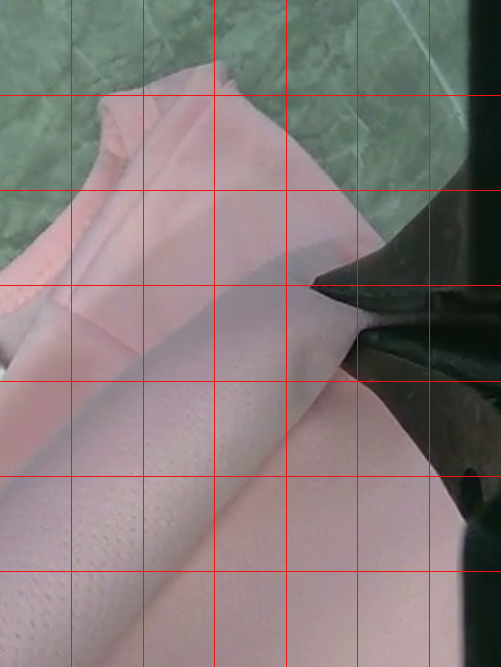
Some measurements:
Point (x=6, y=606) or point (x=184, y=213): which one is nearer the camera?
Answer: point (x=6, y=606)
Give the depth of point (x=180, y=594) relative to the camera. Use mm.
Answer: 161 millimeters
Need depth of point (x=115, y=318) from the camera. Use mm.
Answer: 193 millimeters
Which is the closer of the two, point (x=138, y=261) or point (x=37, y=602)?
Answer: point (x=37, y=602)
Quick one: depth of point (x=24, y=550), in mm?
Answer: 112 millimeters
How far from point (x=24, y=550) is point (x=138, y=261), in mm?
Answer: 98 millimeters
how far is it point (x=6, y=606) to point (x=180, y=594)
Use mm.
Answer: 59 millimeters
